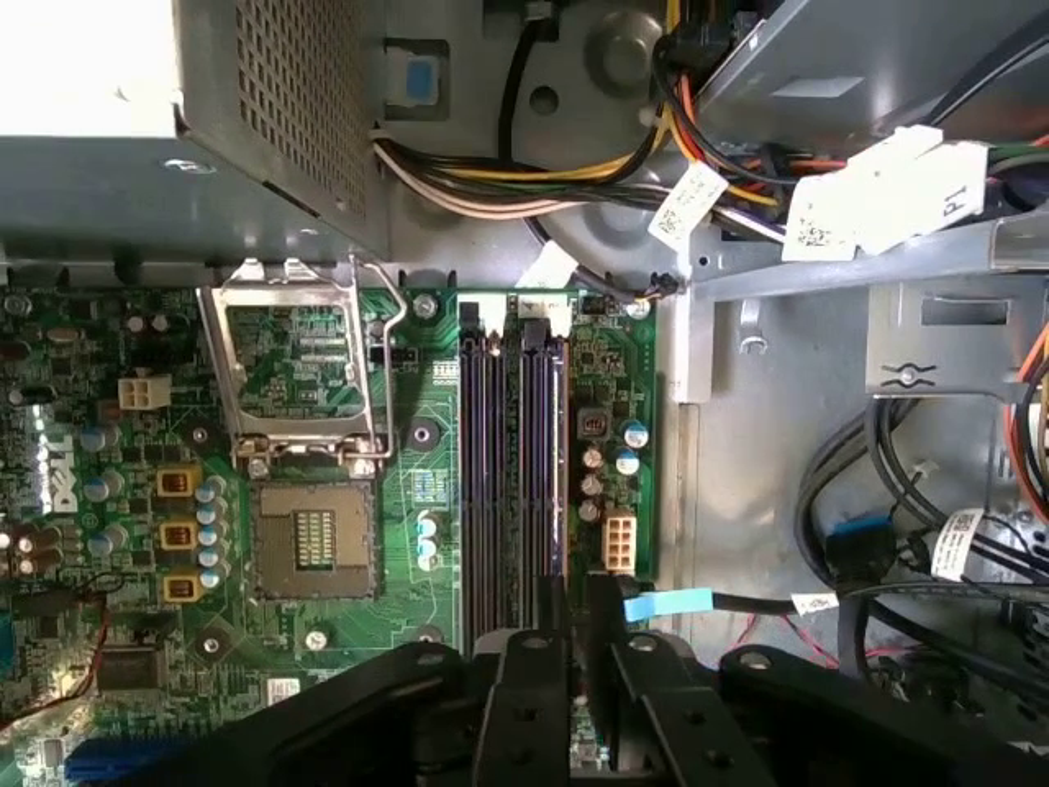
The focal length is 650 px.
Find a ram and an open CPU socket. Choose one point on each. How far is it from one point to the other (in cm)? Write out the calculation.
Ram: at (538, 476), depth ≈ 21.9 cm
Open CPU socket: at (313, 543), depth ≈ 22.3 cm
Gap in the image plane ≈ 8.1 cm
Depth gap = 22.3 − 21.9 = 0.4 cm
Distance = √(gap in the image plane² + depth gap²) = √(8.1² + 0.4²) = 8.1 cm
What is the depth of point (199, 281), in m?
0.219
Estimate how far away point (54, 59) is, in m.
0.071
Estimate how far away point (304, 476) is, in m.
0.220
